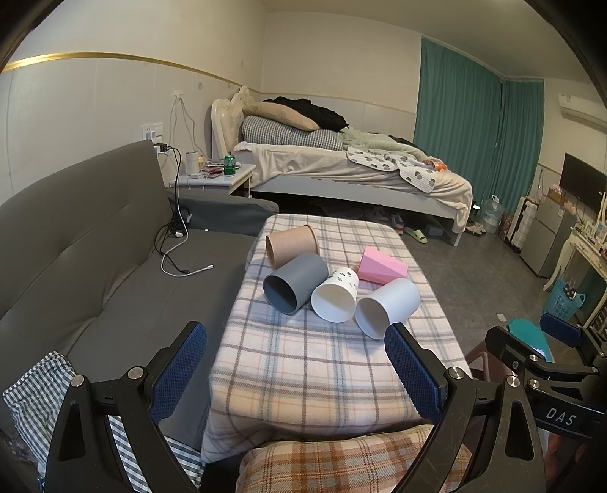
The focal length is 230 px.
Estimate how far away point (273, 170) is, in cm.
161.9
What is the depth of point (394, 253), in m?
0.57
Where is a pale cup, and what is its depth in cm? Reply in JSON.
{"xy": [387, 307], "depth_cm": 30.4}
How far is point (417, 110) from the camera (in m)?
2.43
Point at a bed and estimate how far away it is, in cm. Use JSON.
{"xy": [341, 171], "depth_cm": 158.3}
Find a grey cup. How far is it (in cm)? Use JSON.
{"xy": [295, 283], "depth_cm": 34.7}
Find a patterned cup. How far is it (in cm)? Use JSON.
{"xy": [335, 295], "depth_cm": 34.8}
